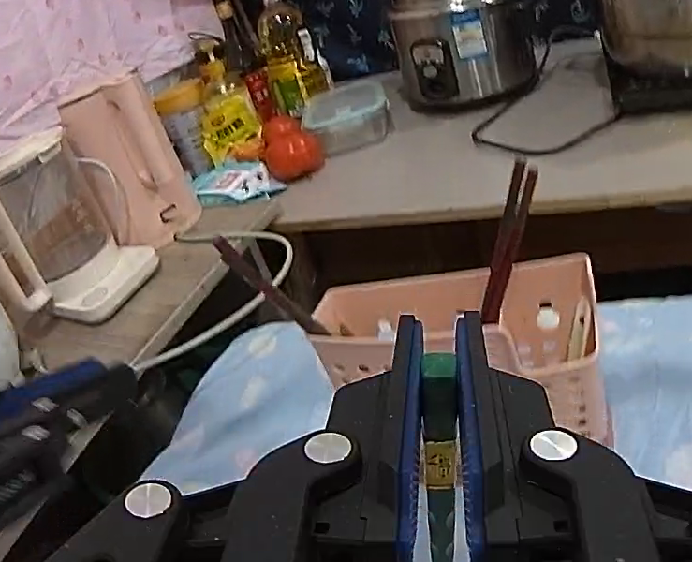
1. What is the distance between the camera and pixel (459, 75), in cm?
88.9 cm
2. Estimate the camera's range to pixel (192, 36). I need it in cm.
111.9 cm
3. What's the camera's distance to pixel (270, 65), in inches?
42.1 in
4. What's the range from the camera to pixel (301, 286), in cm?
100.5 cm
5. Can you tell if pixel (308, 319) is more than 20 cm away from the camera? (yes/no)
Yes
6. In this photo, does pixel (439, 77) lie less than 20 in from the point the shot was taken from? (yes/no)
No
